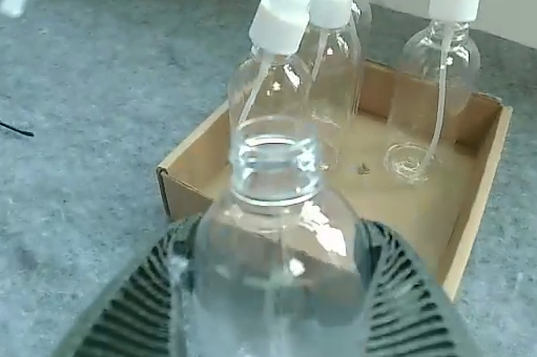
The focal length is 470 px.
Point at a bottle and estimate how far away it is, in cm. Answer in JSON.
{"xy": [437, 65], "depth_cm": 24.4}
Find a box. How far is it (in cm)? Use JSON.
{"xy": [439, 228], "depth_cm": 26.8}
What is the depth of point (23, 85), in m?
0.35
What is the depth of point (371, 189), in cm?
28.8
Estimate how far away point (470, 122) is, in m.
0.31
